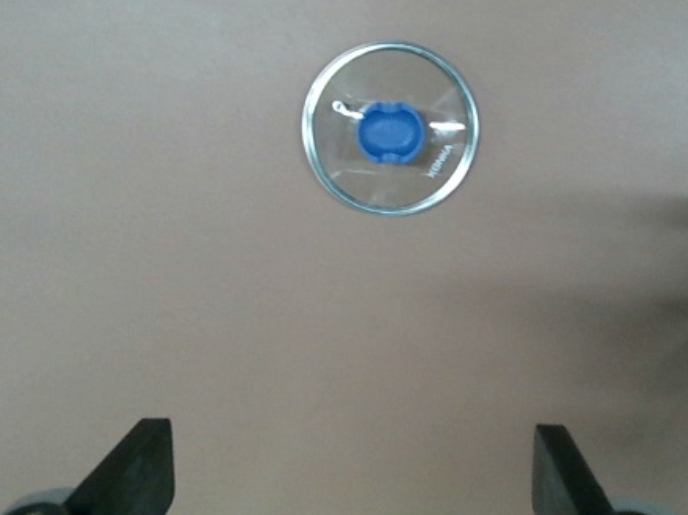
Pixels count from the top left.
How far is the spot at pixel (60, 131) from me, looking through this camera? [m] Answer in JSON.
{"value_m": 0.642}

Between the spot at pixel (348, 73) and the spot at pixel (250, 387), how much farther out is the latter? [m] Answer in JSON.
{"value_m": 0.092}

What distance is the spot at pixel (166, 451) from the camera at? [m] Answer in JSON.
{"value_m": 0.156}

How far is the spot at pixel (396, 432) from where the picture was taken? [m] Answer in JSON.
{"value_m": 0.689}

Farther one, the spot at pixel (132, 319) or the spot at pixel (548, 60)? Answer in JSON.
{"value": "spot at pixel (132, 319)"}

